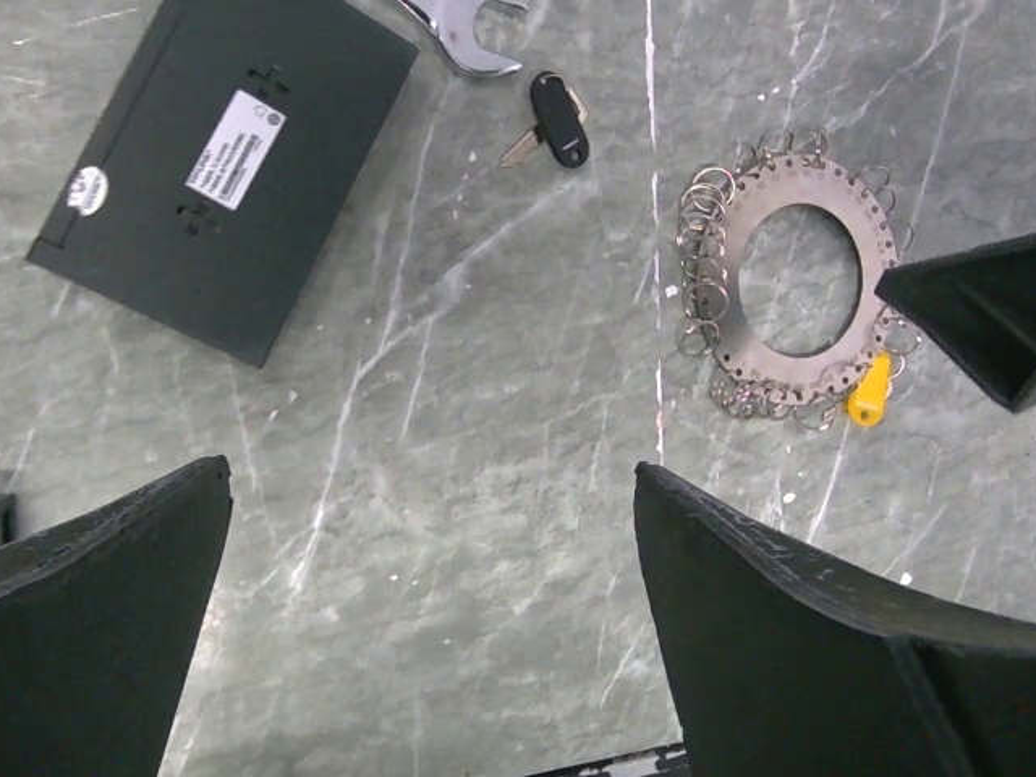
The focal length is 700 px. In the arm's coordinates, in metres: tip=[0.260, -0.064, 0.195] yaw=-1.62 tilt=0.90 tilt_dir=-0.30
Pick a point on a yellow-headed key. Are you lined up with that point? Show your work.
Yellow-headed key: at (866, 400)
Going straight down, the gripper lands at: (327, 418)
Error right in the picture ≈ 0.311 m
Error up in the picture ≈ 0.009 m
Picture right, in the arm's axes = (cos(yaw), sin(yaw)) = (cos(-1.62), sin(-1.62)) = (-0.049, -0.999)
Picture up, in the arm's axes = (-sin(yaw), cos(yaw)) = (0.999, -0.049)
Move = error right · picture right + error up · picture up = 0.311 · (-0.049, -0.999) + 0.009 · (0.999, -0.049) = (-0.006, -0.311) m
Goal = tip + move = (0.260, -0.064) + (-0.006, -0.311) = (0.254, -0.375) m
Distance to move = √((-0.006)² + (-0.311)²) = 0.311 m
Lined up (within 0.02 m)? 0.311 ≥ 0.02, so no
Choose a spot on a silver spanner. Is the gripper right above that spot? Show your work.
Silver spanner: at (462, 47)
Going straight down, the gripper lands at: (327, 418)
Error right in the picture ≈ 0.060 m
Error up in the picture ≈ 0.176 m
Picture right, in the arm's axes = (cos(yaw), sin(yaw)) = (cos(-1.62), sin(-1.62)) = (-0.049, -0.999)
Picture up, in the arm's axes = (-sin(yaw), cos(yaw)) = (0.999, -0.049)
Move = error right · picture right + error up · picture up = 0.060 · (-0.049, -0.999) + 0.176 · (0.999, -0.049) = (0.173, -0.069) m
Goal = tip + move = (0.260, -0.064) + (0.173, -0.069) = (0.433, -0.133) m
Distance to move = √(0.173² + (-0.069)²) = 0.186 m
Lined up (within 0.02 m)? 0.186 ≥ 0.02, so no
